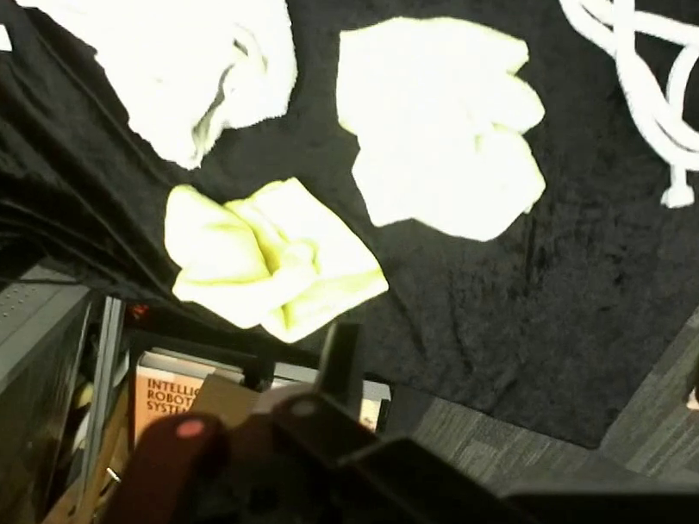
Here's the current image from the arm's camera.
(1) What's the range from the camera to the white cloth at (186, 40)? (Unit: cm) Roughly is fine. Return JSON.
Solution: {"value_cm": 49}
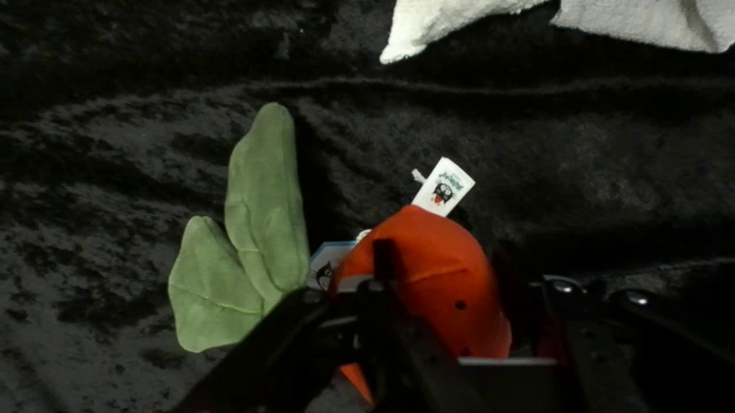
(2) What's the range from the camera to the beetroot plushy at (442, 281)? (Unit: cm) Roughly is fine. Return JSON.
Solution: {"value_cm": 15}
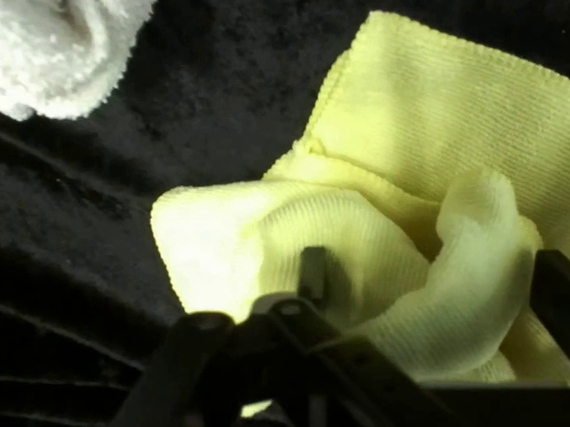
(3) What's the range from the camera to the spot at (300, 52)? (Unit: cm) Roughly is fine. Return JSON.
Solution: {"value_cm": 18}
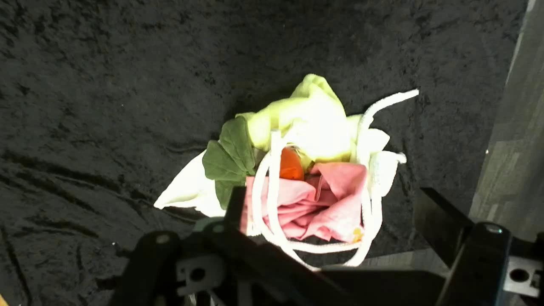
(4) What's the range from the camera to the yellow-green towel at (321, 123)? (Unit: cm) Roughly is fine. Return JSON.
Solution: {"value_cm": 45}
